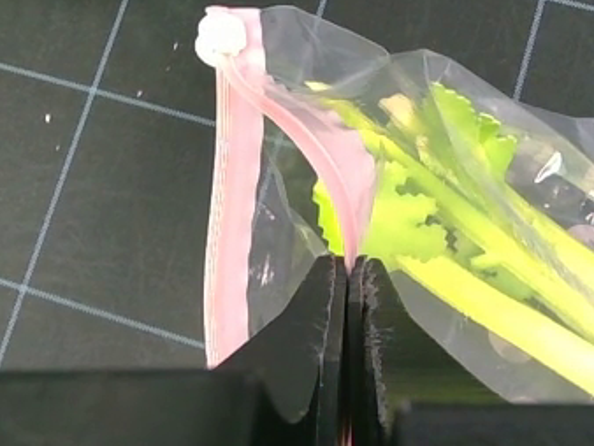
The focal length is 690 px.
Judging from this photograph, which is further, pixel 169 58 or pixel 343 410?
pixel 169 58

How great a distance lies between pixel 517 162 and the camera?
31.7cm

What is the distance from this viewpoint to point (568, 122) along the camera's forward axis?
0.325 meters

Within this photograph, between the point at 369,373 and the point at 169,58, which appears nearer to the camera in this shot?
the point at 369,373

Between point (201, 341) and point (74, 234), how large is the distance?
0.282 ft

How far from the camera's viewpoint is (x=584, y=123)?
0.324 metres

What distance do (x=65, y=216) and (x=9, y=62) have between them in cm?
9.1

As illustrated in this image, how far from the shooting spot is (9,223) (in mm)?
368

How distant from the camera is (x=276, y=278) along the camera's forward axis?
13.18 inches

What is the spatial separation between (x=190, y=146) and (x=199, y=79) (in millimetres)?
35

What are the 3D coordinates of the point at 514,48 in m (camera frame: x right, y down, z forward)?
(0.109, -0.088, 0.335)

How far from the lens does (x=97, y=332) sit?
1.161 feet

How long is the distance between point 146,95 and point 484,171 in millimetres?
178

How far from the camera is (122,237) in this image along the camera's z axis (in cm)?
35.7

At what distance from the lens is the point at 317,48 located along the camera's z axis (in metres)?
0.346

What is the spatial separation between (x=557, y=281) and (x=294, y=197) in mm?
131

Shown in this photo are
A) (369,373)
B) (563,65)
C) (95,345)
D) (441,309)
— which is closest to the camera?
(369,373)

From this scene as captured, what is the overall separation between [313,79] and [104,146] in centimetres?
11.5

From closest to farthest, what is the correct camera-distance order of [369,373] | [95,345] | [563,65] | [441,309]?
[369,373]
[441,309]
[563,65]
[95,345]

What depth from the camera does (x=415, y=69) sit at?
339 millimetres

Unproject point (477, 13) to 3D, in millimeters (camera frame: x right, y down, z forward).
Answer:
(92, -107, 340)

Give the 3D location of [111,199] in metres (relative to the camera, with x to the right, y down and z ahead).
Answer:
(-0.094, -0.012, 0.361)

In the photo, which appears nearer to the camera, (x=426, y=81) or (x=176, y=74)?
(x=426, y=81)
